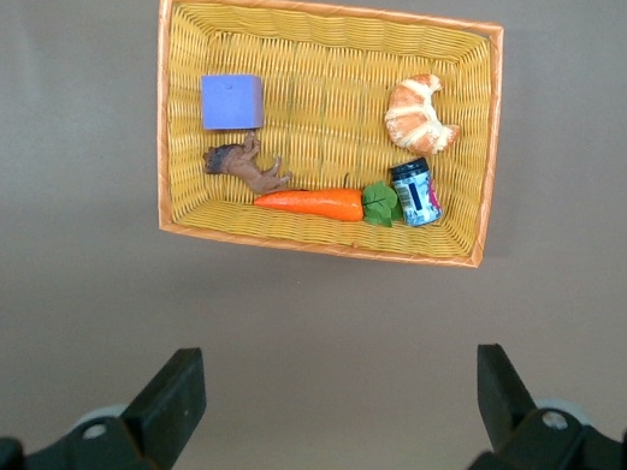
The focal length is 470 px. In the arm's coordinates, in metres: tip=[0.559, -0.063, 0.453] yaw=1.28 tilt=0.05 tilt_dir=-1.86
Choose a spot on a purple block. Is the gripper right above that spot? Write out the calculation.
Purple block: pixel (232, 97)
Going straight down, the gripper lands at: (378, 192)
Error right in the picture ≈ -0.167 m
Error up in the picture ≈ 0.116 m
Picture right, in the arm's axes = (cos(yaw), sin(yaw)) = (cos(1.28), sin(1.28)) = (0.287, 0.958)
Picture up, in the arm's axes = (-sin(yaw), cos(yaw)) = (-0.958, 0.287)
Move = error right × picture right + error up × picture up = -0.167 × (0.287, 0.958) + 0.116 × (-0.958, 0.287) = (-0.159, -0.127) m
Goal = tip + move = (0.559, -0.063) + (-0.159, -0.127) = (0.400, -0.190) m
Length of the move = √((-0.159)² + (-0.127)²) = 0.203 m
Lined up (within 0.02 m)? 0.203 ≥ 0.02, so no
